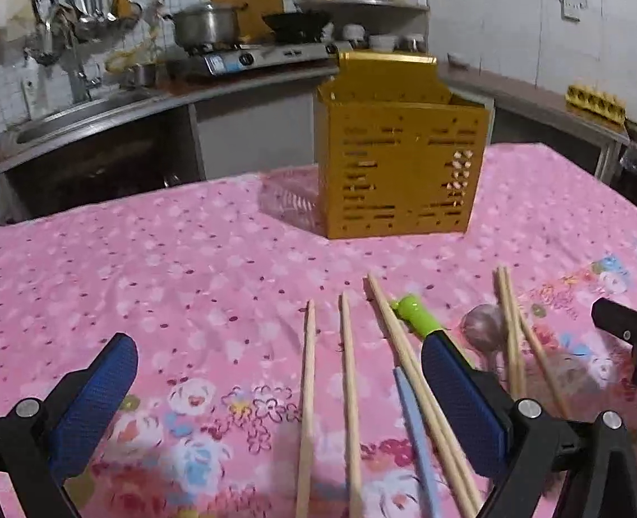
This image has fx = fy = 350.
### Could you check if the spot at [428, 489] is closer to the camera than 40 cm?
yes

### I'd like to know which is nearer the camera: the spot at [338, 328] or the spot at [86, 430].
That would be the spot at [86, 430].

### Taking depth into account, what's the distance between the spot at [476, 293] and the spot at [428, 489] (centimeters)?
Looks like 16.6 cm.

### camera to the spot at [441, 226] distance pls
[centimeters]
Depth: 33.4 cm.

### Which is the more distant of the spot at [33, 92] and the spot at [443, 23]?
The spot at [443, 23] is the farther one.

